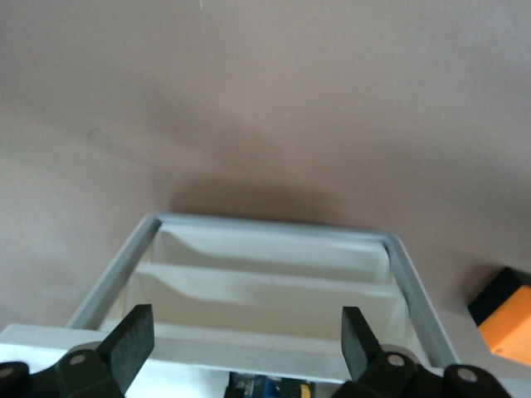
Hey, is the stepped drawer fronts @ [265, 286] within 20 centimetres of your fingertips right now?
Yes.
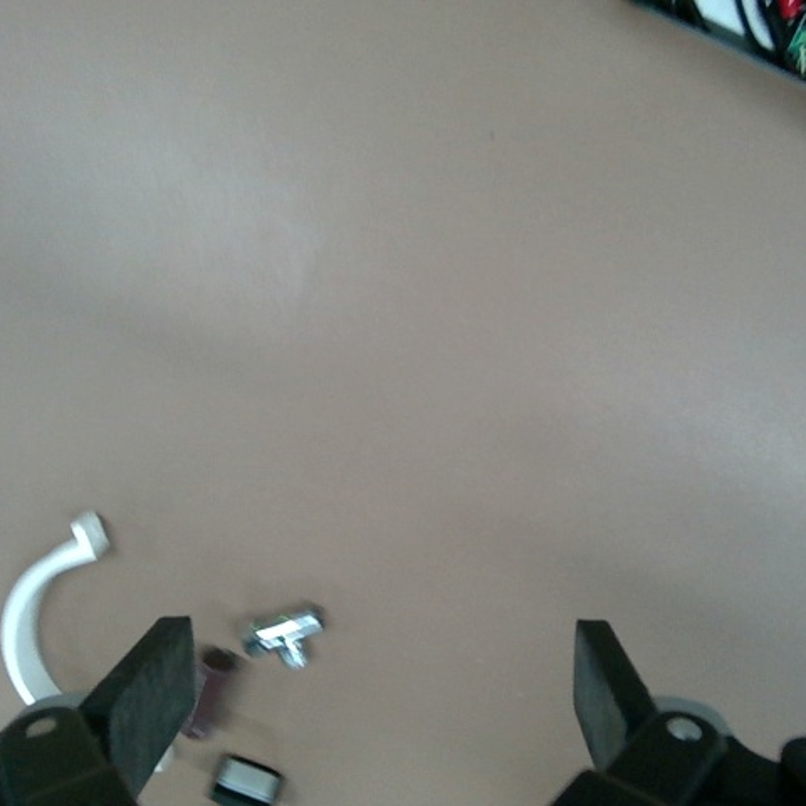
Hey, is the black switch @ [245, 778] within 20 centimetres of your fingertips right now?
No.
